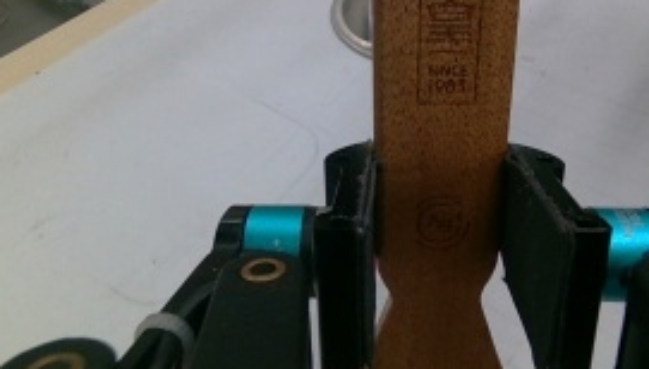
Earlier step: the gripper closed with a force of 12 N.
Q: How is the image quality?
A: The image is somewhat soft and grainy, with dim lighting.
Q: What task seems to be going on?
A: The gripper seems to be grasping or holding a flat wooden object between its jaws.
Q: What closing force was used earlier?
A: 12 N
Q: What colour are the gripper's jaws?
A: The gripper's jaws are black.
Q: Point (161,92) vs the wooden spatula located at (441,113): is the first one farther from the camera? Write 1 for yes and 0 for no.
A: 1
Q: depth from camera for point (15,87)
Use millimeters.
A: approx. 399 millimeters
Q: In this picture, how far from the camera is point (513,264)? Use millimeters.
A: approx. 88 millimeters
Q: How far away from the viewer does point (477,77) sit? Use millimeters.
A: approx. 85 millimeters
